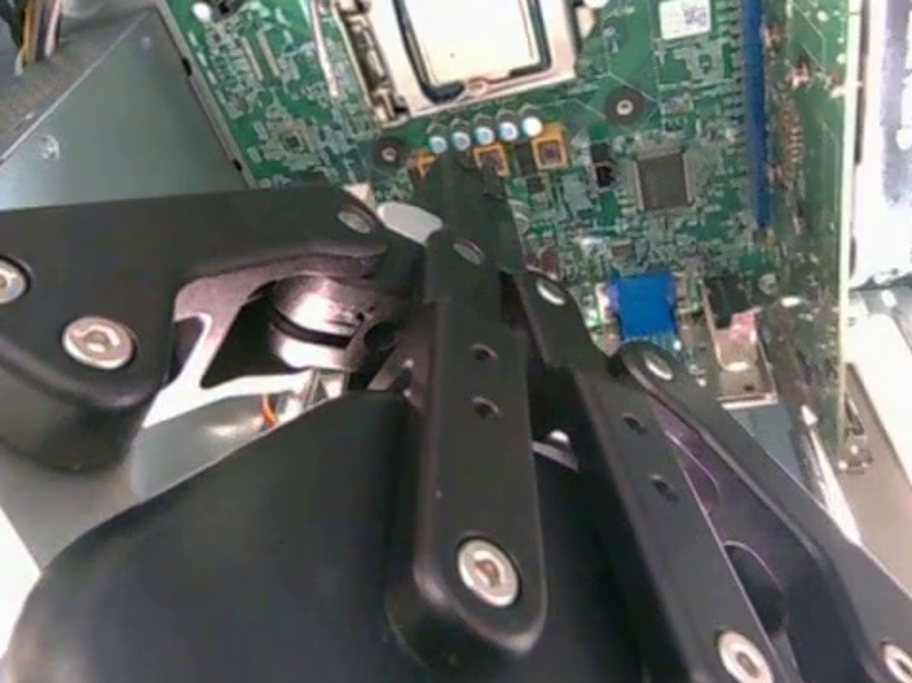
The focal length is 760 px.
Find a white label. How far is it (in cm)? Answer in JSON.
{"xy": [683, 14], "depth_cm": 21.1}
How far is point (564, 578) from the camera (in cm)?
7.4
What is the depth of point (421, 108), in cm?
23.2
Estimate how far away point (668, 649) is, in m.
0.065
